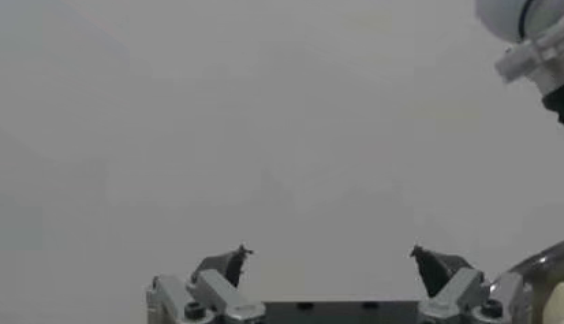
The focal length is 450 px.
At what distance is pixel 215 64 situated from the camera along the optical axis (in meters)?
0.760

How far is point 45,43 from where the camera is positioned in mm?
755

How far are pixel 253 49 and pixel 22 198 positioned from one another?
1.418ft

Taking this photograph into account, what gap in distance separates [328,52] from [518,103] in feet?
1.159

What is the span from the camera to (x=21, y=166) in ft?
2.353

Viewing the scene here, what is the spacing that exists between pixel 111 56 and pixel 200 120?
0.605 ft

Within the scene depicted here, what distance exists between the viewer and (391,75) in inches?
30.48

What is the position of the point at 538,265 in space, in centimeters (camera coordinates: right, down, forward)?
(28.4, 11.4, 48.0)

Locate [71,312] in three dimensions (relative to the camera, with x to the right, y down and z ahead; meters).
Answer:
(-0.310, 0.221, 0.682)

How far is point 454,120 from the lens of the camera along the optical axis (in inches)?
30.09

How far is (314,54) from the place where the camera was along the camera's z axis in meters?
0.773

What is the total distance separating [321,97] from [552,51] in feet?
1.365

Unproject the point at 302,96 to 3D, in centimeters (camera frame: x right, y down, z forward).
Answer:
(3.6, -11.1, 75.7)

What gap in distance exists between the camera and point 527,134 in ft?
2.517

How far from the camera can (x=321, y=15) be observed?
790mm

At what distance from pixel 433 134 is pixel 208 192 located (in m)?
0.389

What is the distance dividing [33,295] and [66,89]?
12.61 inches

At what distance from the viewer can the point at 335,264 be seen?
701 mm
